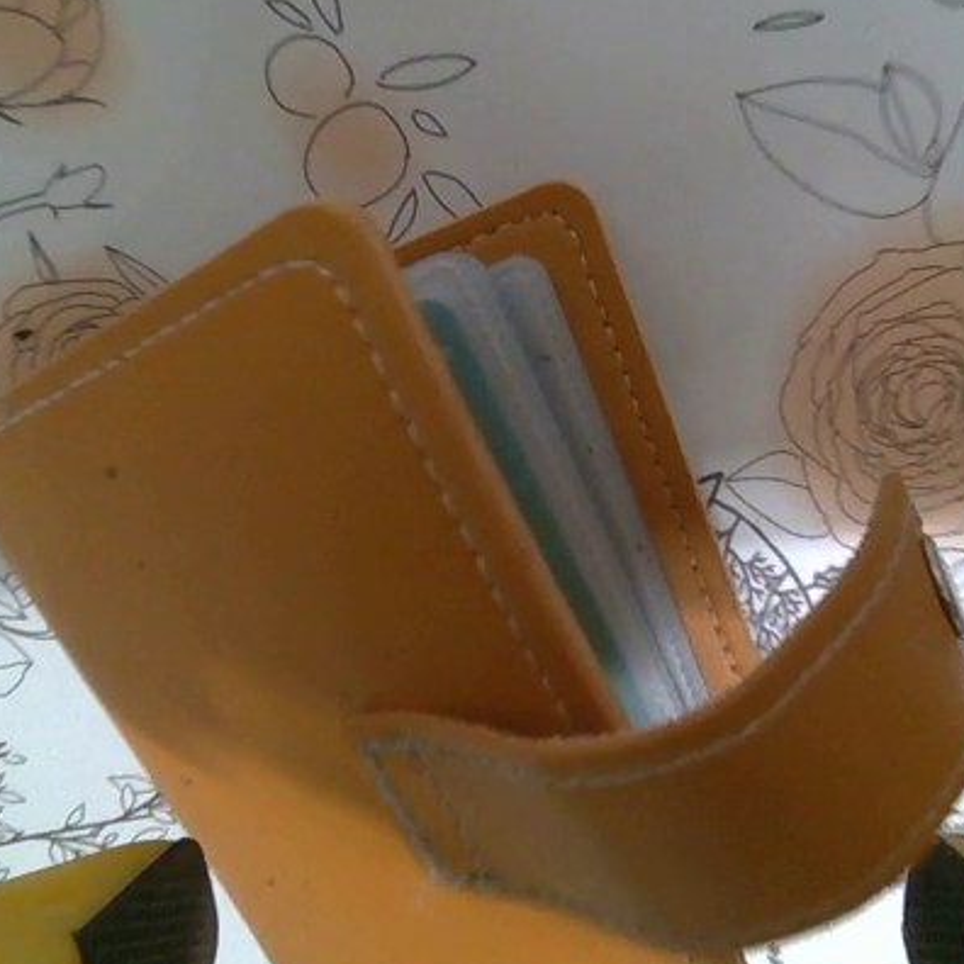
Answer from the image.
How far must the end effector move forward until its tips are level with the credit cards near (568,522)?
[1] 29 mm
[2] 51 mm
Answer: [1]
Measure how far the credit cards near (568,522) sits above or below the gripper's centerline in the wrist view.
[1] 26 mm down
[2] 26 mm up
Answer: [2]
